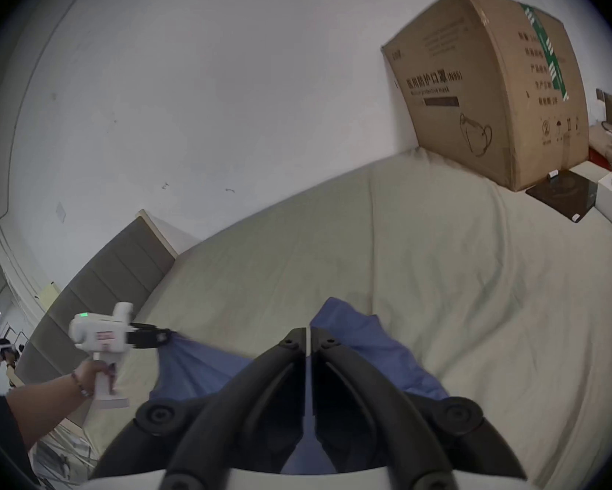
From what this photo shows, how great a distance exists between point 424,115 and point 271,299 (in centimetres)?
84.6

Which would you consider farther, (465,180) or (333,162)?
(333,162)

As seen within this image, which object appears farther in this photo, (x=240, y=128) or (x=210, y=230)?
(x=210, y=230)

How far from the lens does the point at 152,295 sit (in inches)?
33.76

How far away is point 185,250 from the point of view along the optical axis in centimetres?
119.3

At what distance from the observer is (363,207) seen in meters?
0.571

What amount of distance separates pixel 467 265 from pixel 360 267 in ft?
0.652

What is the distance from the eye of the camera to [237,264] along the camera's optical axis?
65.3cm

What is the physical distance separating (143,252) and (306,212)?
0.961 m

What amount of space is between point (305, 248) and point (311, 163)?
532mm

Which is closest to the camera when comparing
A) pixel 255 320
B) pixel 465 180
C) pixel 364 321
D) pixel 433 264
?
pixel 364 321

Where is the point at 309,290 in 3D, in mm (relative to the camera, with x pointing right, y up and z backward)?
(6, -91, -407)

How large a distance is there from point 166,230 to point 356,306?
1251 millimetres

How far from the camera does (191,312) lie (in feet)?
1.782

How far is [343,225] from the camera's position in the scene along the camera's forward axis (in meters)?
0.548

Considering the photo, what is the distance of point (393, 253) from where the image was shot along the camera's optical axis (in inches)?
14.93

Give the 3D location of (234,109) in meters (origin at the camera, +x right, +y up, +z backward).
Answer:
(-0.317, 0.602, -0.771)

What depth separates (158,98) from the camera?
698 millimetres

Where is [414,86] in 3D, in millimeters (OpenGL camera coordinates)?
(412, 600, -574)

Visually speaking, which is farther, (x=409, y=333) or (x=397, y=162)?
(x=397, y=162)

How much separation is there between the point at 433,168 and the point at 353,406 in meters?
0.738

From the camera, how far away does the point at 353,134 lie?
0.830 m

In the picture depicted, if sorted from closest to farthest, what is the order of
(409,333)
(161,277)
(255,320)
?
(409,333), (255,320), (161,277)
